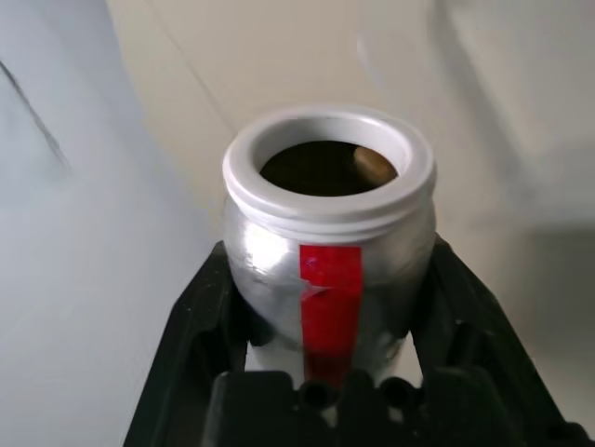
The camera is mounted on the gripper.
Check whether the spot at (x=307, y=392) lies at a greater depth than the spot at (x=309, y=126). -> no
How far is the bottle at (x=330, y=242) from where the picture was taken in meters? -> Seen from the camera, the bottle at (x=330, y=242) lies at a depth of 0.070 meters.
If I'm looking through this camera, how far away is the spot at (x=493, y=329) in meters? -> The spot at (x=493, y=329) sits 0.075 meters from the camera.
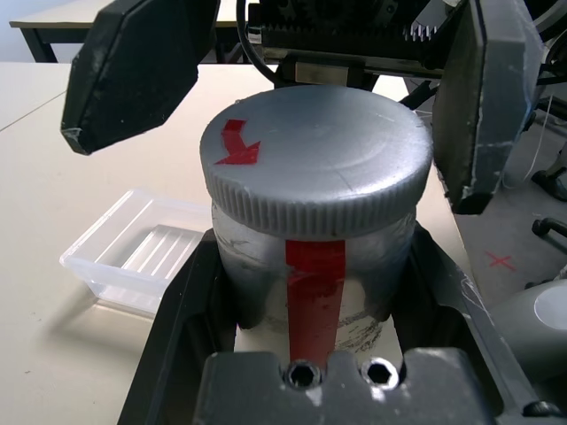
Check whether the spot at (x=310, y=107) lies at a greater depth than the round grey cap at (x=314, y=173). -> yes
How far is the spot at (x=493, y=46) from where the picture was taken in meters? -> Seen from the camera, the spot at (x=493, y=46) lies at a depth of 0.072 meters.
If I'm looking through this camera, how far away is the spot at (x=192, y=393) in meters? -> The spot at (x=192, y=393) sits 0.077 meters from the camera.
